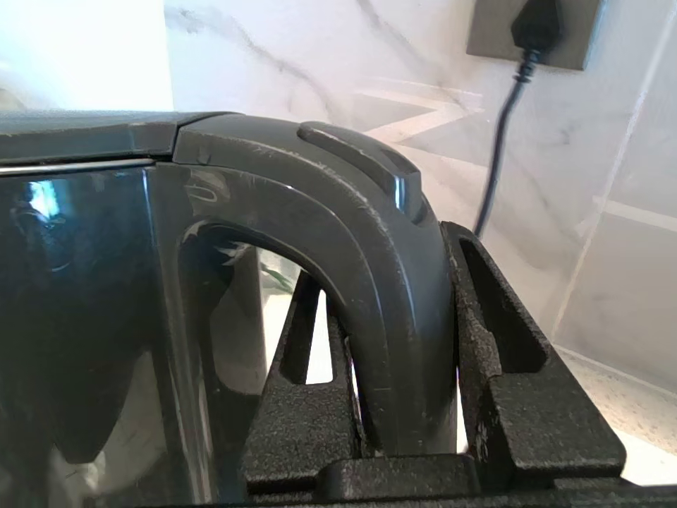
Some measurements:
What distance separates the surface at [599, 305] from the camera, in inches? About 13.4 in from the camera.
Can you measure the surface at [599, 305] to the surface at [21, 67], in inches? I'd say 21.6 in.
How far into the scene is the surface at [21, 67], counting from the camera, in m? 0.431 m from the camera.
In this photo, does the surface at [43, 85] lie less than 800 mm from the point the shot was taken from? Yes
